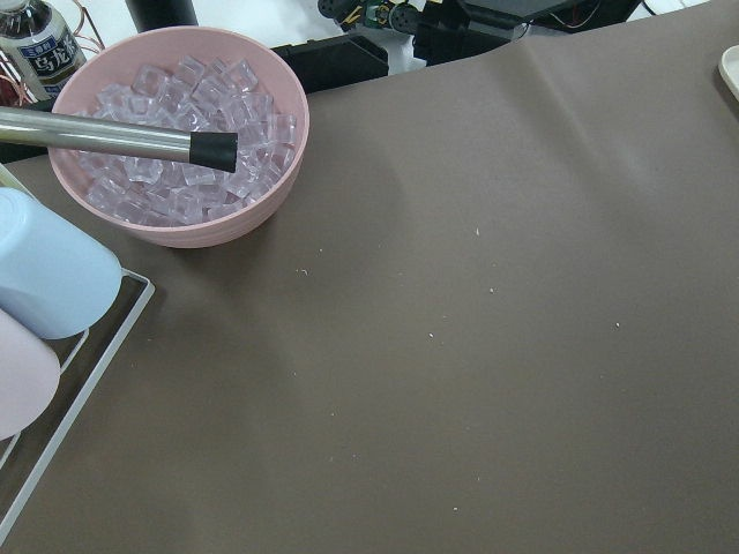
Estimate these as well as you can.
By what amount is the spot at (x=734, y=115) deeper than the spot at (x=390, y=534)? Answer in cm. 18.3 centimeters
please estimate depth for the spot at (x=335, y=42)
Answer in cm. 52.5 centimeters
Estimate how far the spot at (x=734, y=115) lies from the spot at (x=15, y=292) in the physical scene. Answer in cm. 68.4 centimeters
